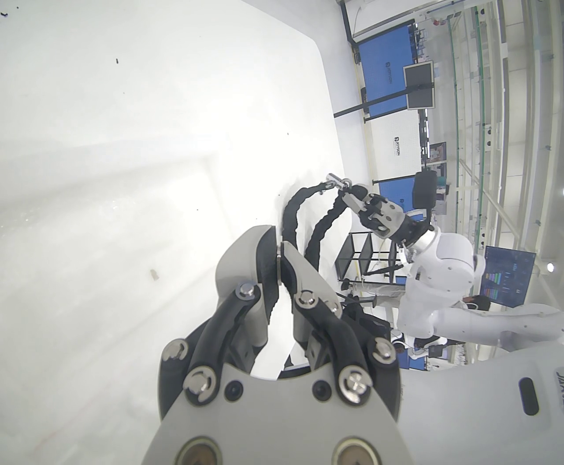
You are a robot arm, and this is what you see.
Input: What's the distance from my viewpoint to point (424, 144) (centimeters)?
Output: 360.1 cm
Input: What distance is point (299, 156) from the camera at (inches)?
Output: 18.6 in
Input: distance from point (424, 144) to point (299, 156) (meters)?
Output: 4.308 m
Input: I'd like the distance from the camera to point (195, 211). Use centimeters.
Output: 24.5 cm
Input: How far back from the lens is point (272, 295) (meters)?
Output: 0.118 m
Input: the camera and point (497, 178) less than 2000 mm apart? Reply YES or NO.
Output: NO
